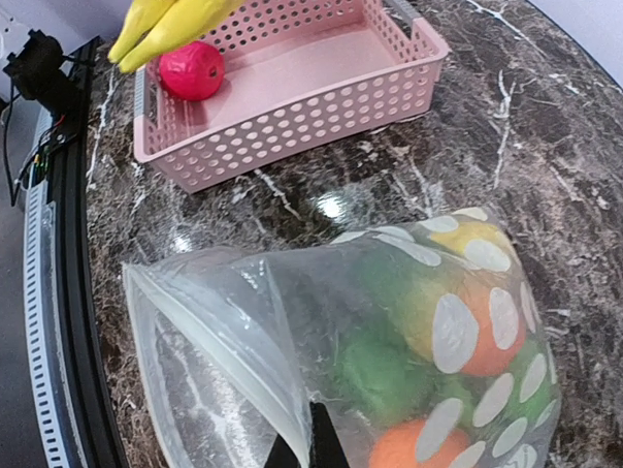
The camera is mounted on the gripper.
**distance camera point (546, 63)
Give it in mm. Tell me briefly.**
349 millimeters, roughly.

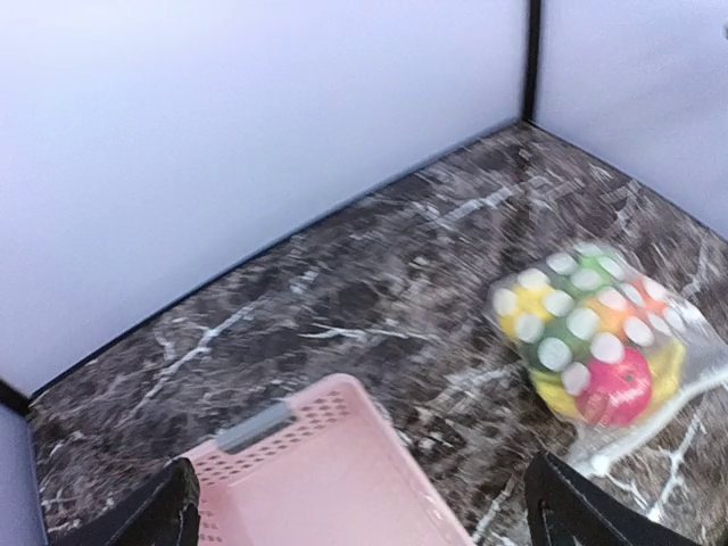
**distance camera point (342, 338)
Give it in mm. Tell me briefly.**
476 millimeters, roughly.

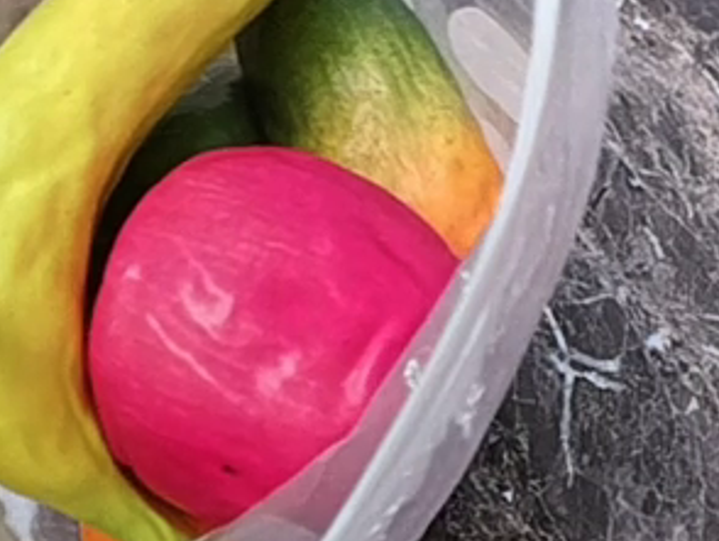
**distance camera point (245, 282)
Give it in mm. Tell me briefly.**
138 millimeters, roughly.

